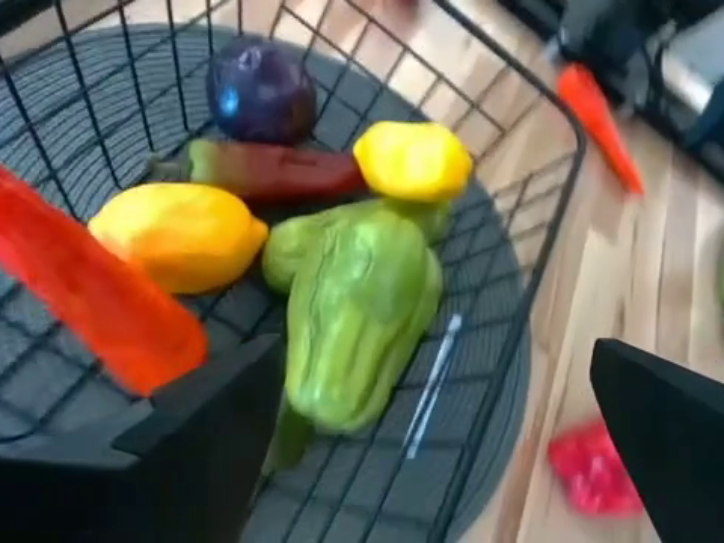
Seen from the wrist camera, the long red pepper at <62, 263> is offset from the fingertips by 13.8 cm to the left.
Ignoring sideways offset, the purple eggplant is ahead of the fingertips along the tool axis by 19.7 cm.
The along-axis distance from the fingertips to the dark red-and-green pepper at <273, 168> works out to 18.6 cm.
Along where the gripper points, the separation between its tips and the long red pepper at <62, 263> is 7.5 cm.
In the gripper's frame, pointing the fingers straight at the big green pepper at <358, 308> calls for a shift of 3.0 cm to the left and 2.9 cm down.
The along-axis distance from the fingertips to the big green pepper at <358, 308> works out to 9.5 cm.
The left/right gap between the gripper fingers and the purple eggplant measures 9.1 cm to the left.
